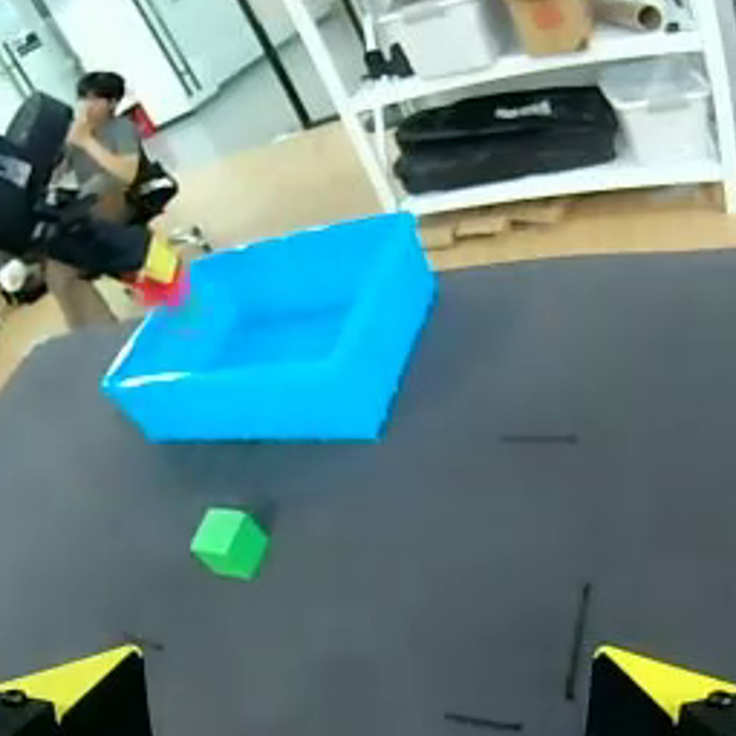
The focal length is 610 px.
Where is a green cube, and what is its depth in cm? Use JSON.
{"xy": [232, 541], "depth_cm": 34.5}
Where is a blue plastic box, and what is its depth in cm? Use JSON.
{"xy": [290, 339], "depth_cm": 51.1}
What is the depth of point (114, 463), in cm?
50.0
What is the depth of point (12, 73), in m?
3.044
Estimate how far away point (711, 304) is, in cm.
35.8
